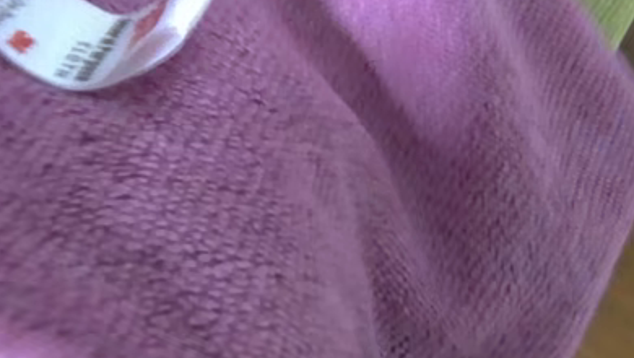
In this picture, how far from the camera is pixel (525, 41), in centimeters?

roughly 14.5 centimeters

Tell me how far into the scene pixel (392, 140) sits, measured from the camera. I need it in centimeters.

roughly 14.9 centimeters

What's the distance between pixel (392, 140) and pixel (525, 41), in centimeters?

roughly 4.5 centimeters

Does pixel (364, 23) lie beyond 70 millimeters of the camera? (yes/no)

yes

